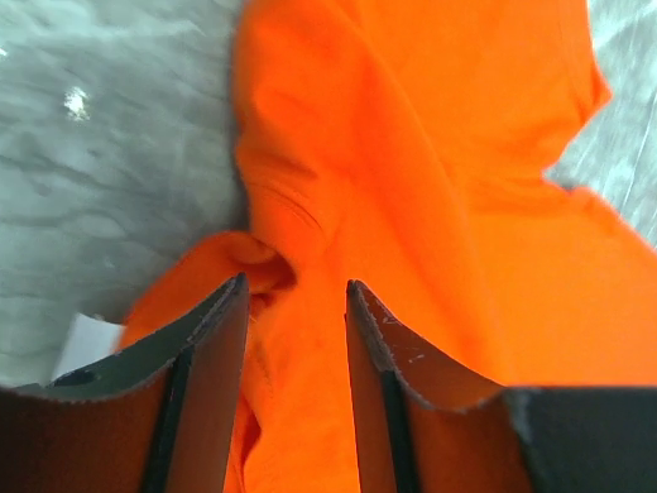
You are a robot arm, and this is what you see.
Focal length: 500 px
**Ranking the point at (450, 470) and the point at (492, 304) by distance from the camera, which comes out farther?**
point at (492, 304)

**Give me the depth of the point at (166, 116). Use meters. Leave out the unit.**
0.169

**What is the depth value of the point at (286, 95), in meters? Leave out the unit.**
0.170

